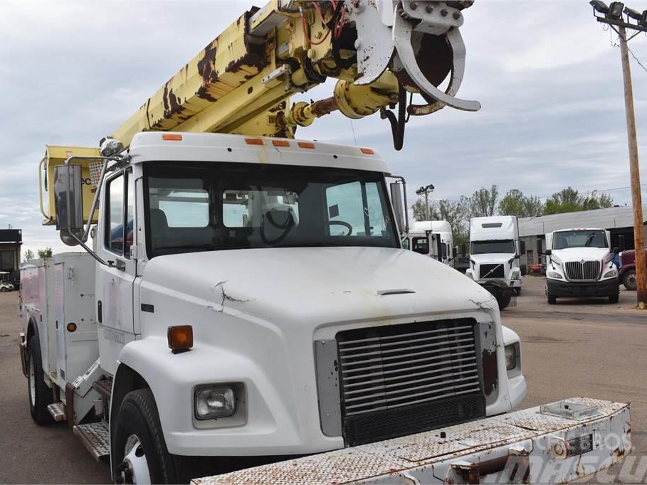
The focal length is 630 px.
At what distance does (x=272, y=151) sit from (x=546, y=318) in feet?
46.6

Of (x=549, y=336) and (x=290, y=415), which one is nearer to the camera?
(x=290, y=415)

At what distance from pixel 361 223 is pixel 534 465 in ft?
7.82

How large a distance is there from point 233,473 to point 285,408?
483mm

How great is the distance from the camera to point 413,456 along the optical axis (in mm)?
2957

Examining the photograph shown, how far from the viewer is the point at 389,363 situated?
340 centimetres

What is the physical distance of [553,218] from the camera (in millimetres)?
50302

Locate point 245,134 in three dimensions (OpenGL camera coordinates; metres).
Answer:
(-0.74, 1.03, -6.01)

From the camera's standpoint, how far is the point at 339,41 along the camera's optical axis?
14.2 feet

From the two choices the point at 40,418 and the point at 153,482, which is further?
the point at 40,418

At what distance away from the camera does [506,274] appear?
23488 mm

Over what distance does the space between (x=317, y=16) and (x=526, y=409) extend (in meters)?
2.97

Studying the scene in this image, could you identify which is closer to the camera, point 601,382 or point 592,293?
point 601,382

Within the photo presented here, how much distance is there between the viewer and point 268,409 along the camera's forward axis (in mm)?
3171

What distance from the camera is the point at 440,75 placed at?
4258mm

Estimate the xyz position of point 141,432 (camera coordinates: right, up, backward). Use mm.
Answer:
(-991, -1031, -3432)

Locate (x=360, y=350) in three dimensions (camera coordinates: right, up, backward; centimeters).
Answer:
(19, -57, -332)

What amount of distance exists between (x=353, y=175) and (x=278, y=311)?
2.11m

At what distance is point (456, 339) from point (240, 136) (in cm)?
224

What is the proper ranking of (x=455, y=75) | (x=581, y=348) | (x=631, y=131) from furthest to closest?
(x=631, y=131)
(x=581, y=348)
(x=455, y=75)

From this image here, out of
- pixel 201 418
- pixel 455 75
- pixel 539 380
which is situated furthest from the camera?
pixel 539 380

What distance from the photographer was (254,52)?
5030mm

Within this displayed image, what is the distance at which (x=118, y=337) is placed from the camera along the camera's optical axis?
472 centimetres
